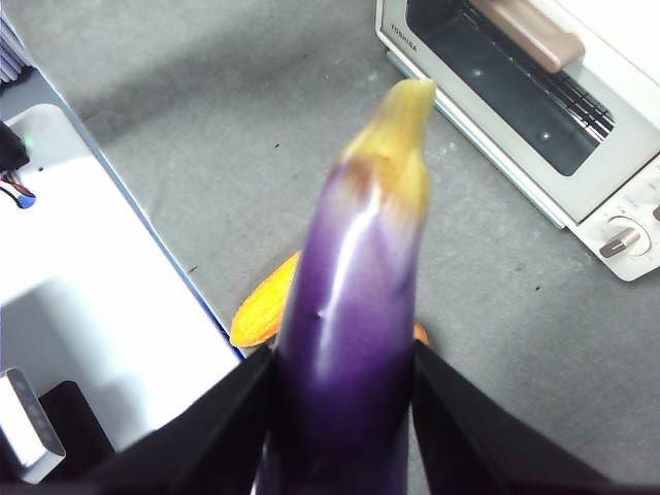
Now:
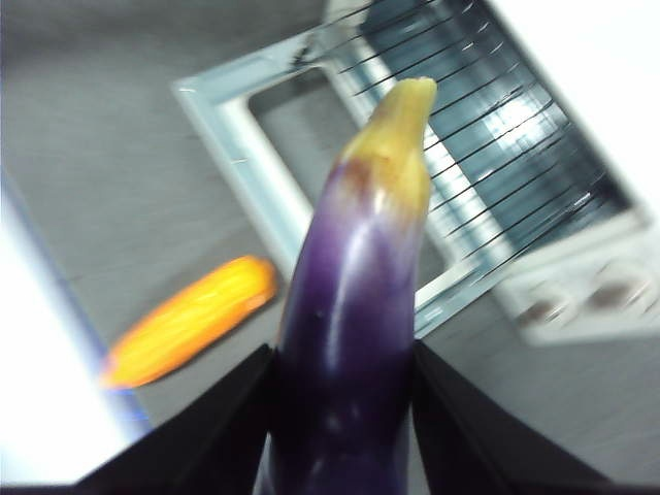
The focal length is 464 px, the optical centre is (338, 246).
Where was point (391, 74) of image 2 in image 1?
[439, 61]
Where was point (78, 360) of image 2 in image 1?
[204, 331]
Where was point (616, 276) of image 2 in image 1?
out of view
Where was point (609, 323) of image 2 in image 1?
out of view
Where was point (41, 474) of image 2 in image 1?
hidden
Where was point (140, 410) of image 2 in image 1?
hidden
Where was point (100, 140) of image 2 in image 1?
[205, 158]
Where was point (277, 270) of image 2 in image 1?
hidden
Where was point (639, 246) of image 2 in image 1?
out of view
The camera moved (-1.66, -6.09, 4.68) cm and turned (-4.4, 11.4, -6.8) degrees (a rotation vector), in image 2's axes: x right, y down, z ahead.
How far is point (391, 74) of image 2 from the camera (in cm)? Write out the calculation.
In image 1: (439, 61)
Lens distortion: small
With the camera's turn undone = (439, 61) rotated by (4.4, -11.4, 6.8) degrees = (370, 32)
Parallax in y = 32 − 74 = -42 px
Pixels from centre = 32 − 246 = -214 px
Depth = (focal length × move down − pixels from centre × move ahead) ÷ parallax = (464 × (-6.09) − (-214) × 4.68) ÷ (-42) = (-2825.76 − (-1001.52)) ÷ (-42) = -1824.24 ÷ (-42) = 43.4 cm
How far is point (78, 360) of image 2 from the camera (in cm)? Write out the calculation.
In image 1: (204, 331)
Lens distortion: small
With the camera's turn undone = (204, 331) rotated by (4.4, -11.4, 6.8) degrees = (91, 277)
Parallax in y = 277 − 360 = -83 px
Pixels from centre = 277 − 246 = 31 px
Depth = (focal length × move down − pixels from centre × move ahead) ÷ parallax = (464 × (-6.09) − 31 × 4.68) ÷ (-83) = (-2825.76 − 145.08) ÷ (-83) = -2970.84 ÷ (-83) = 35.8 cm
